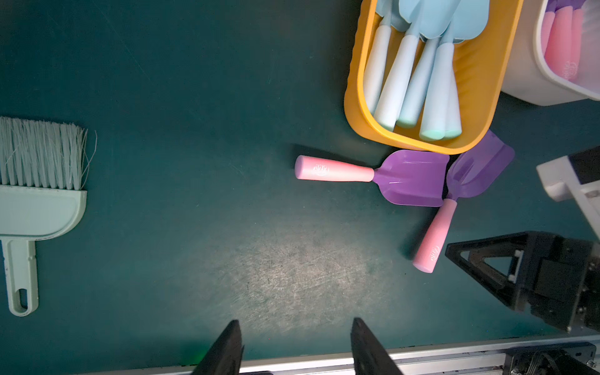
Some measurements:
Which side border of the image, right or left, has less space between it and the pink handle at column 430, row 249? right
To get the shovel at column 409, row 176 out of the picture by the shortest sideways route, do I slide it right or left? right
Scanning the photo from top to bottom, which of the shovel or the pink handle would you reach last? the pink handle
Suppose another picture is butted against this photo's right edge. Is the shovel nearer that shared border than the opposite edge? yes
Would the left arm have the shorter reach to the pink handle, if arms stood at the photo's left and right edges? no
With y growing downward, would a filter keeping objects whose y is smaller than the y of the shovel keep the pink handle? no
